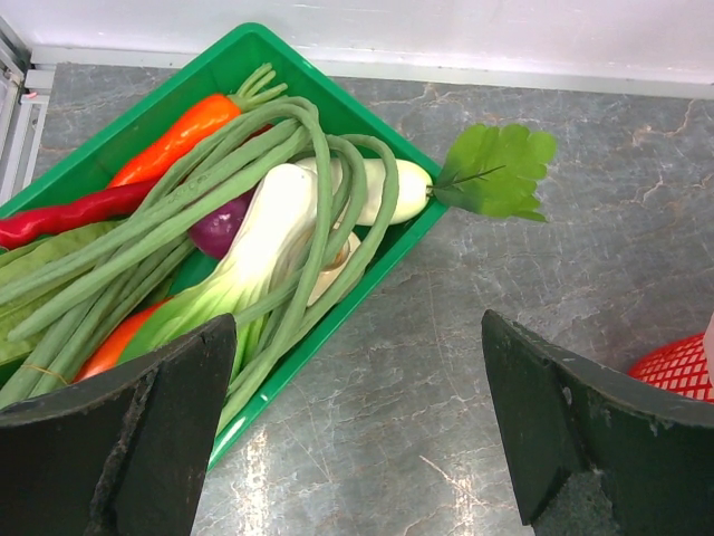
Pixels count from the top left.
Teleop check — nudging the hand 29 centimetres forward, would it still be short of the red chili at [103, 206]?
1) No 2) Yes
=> 1
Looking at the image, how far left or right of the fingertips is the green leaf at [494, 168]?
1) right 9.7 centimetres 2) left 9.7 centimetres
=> 1
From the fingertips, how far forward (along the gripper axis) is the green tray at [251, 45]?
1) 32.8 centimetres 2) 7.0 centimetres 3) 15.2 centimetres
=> 1
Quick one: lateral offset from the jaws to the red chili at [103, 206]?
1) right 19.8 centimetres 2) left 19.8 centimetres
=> 2
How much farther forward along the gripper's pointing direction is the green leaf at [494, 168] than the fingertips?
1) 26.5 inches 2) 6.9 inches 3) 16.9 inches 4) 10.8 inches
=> 2
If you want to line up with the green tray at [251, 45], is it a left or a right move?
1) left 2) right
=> 1
